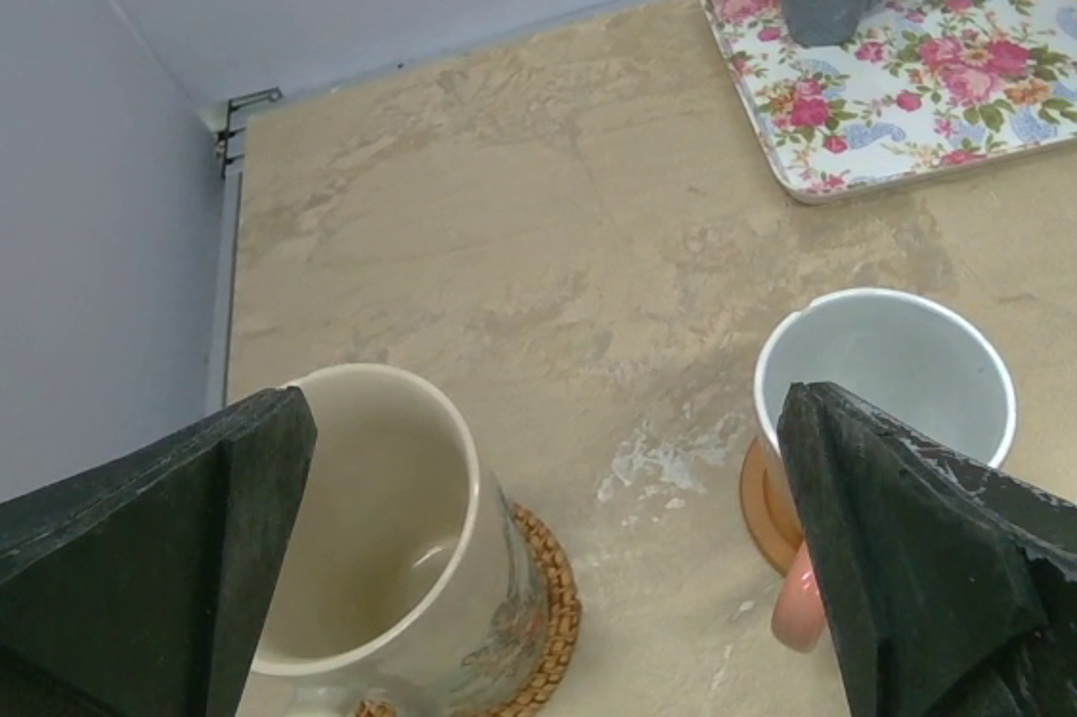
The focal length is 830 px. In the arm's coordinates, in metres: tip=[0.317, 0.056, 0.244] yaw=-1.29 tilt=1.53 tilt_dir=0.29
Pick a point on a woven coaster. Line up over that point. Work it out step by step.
Woven coaster: at (565, 639)
Going straight down, the gripper lands at: (680, 697)
Error right in the picture ≈ -0.045 m
Error up in the picture ≈ 0.022 m
Picture right, in the arm's axes = (cos(yaw), sin(yaw)) = (cos(-1.29), sin(-1.29)) = (0.277, -0.961)
Picture up, in the arm's axes = (-sin(yaw), cos(yaw)) = (0.961, 0.277)
Move = error right * picture right + error up * picture up = -0.045 * (0.277, -0.961) + 0.022 * (0.961, 0.277) = (0.009, 0.049) m
New position = tip + move = (0.317, 0.056) + (0.009, 0.049) = (0.326, 0.105) m
Length of the move = sqrt(0.009^2 + 0.049^2) = 0.050 m
Lined up before the move (within 0.02 m)? 0.050 >= 0.02, so no
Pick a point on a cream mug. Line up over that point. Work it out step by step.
Cream mug: at (880, 343)
Going straight down, the gripper lands at: (680, 697)
Error right in the picture ≈ 0.090 m
Error up in the picture ≈ 0.094 m
Picture right, in the arm's axes = (cos(yaw), sin(yaw)) = (cos(-1.29), sin(-1.29)) = (0.277, -0.961)
Picture up, in the arm's axes = (-sin(yaw), cos(yaw)) = (0.961, 0.277)
Move = error right * picture right + error up * picture up = 0.090 * (0.277, -0.961) + 0.094 * (0.961, 0.277) = (0.115, -0.060) m
New position = tip + move = (0.317, 0.056) + (0.115, -0.060) = (0.432, -0.004) m
Length of the move = sqrt(0.115^2 + (-0.060)^2) = 0.130 m
Lined up before the move (within 0.02 m)? 0.130 >= 0.02, so no
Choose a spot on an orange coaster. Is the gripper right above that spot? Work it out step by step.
Orange coaster: at (773, 526)
Going straight down, the gripper lands at: (680, 697)
Error right in the picture ≈ 0.045 m
Error up in the picture ≈ 0.062 m
Picture right, in the arm's axes = (cos(yaw), sin(yaw)) = (cos(-1.29), sin(-1.29)) = (0.277, -0.961)
Picture up, in the arm's axes = (-sin(yaw), cos(yaw)) = (0.961, 0.277)
Move = error right * picture right + error up * picture up = 0.045 * (0.277, -0.961) + 0.062 * (0.961, 0.277) = (0.072, -0.026) m
New position = tip + move = (0.317, 0.056) + (0.072, -0.026) = (0.389, 0.030) m
Length of the move = sqrt(0.072^2 + (-0.026)^2) = 0.077 m
Lined up (within 0.02 m)? 0.077 >= 0.02, so no
